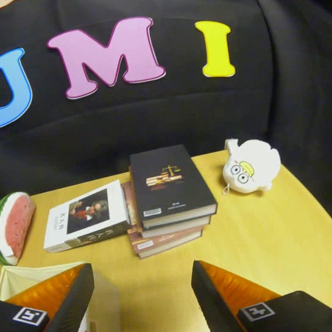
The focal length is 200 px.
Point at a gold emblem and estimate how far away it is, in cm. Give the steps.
Location: (165, 179)
Opposite edges: (145, 180), (179, 170)
Apparent size = √((179 − 145)² + (180 − 170)²) = 35 px
True size ≈ 9.1 cm
Depth = focal length × true size ÷ apparent size = 200 × 9.1 ÷ 35 = 52.0 cm
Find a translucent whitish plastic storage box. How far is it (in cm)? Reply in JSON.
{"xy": [106, 320], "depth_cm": 27.6}
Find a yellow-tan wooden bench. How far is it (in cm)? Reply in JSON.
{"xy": [270, 248], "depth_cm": 38.4}
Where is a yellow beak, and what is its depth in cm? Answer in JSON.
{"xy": [250, 167], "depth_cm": 49.1}
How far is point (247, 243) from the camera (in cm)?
41.5
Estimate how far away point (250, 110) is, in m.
0.770
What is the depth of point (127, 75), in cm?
57.3
